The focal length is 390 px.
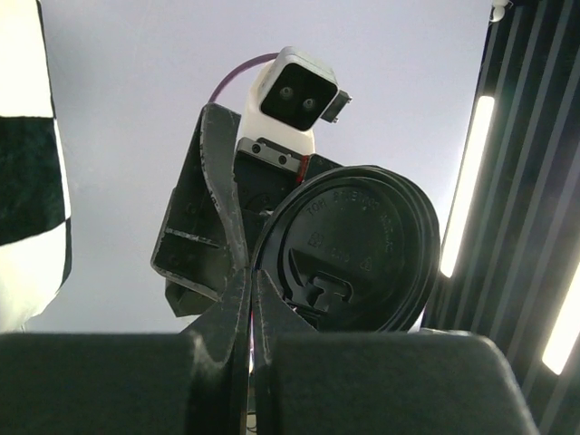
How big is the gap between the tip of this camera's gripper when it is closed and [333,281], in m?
0.042

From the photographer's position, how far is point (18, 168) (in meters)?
0.436

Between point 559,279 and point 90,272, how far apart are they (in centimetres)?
235.4

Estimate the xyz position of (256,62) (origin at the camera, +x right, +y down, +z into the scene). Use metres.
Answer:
(-0.062, -0.278, 0.695)

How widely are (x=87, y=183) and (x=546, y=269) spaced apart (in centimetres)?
234.0

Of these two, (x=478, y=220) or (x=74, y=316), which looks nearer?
(x=74, y=316)

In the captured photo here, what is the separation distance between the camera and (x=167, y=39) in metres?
0.656

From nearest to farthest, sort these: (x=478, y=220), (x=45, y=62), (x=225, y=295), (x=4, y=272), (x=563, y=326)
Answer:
1. (x=225, y=295)
2. (x=4, y=272)
3. (x=45, y=62)
4. (x=563, y=326)
5. (x=478, y=220)

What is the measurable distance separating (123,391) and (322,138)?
76.8 cm

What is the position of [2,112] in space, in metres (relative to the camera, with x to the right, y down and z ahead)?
(-0.318, -0.116, 0.404)

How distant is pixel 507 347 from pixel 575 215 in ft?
3.038

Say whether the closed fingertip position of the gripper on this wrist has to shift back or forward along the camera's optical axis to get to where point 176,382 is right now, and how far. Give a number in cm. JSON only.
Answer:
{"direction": "back", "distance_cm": 11.6}

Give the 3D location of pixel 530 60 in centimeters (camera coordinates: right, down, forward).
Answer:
(138.3, -90.7, 235.6)

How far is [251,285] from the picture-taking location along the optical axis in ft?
0.392

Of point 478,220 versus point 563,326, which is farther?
point 478,220

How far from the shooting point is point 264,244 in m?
0.157

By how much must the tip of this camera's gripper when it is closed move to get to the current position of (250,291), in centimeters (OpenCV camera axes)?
(0.3, 0.2, -3.3)

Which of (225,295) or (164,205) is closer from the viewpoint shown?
(225,295)

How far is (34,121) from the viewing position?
1.501 feet

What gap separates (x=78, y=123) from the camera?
673mm

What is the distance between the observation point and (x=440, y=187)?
87.4 centimetres

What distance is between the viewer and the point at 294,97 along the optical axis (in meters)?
0.258

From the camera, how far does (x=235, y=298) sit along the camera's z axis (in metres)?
0.105

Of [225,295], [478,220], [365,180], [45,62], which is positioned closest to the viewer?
[225,295]

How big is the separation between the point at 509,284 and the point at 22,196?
2670 millimetres

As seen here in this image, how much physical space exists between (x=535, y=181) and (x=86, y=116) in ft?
8.210

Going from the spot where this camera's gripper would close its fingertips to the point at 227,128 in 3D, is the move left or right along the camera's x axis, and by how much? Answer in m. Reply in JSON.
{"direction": "left", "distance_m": 0.022}
